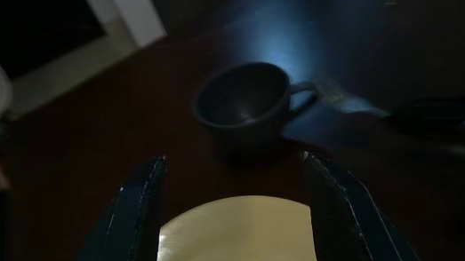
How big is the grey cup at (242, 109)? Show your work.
True size ≈ 8.9 cm
Opposite edges: (215, 135), (283, 70)
Size in the image = √((283 - 215)² + (135 - 70)²) = 94 px
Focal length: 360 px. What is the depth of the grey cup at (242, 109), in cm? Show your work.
Depth = focal length × true size / size in the image = 360 × 8.9 / 94 = 34.1 cm
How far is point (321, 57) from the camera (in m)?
0.431
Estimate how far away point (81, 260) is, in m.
0.069
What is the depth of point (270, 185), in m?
0.329
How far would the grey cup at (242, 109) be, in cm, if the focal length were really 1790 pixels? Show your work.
Depth = focal length × true size / size in the image = 1790 × 8.9 / 94 = 169.5 cm
